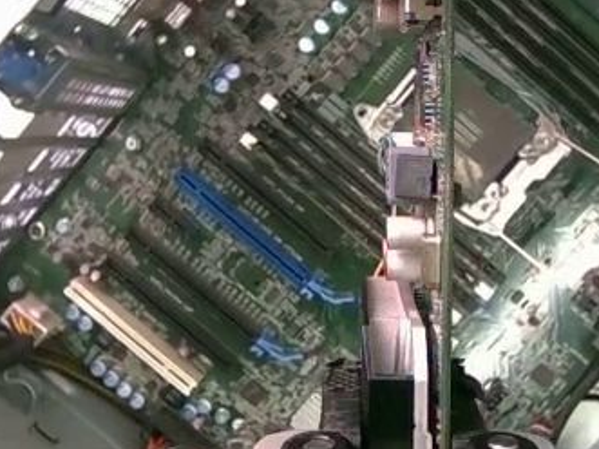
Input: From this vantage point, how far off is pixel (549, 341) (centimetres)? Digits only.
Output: 38.0
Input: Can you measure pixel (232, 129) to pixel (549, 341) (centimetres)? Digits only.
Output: 20.5
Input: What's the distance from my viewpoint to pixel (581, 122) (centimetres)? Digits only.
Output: 36.4
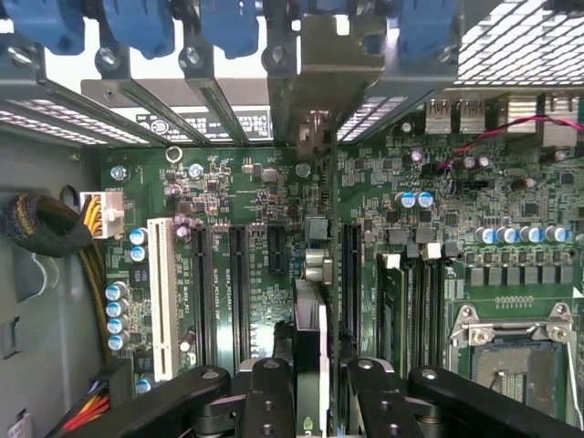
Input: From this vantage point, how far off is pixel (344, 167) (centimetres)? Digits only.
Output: 19.7
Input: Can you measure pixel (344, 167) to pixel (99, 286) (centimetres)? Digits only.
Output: 14.8
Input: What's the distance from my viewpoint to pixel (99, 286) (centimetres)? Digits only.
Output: 19.2
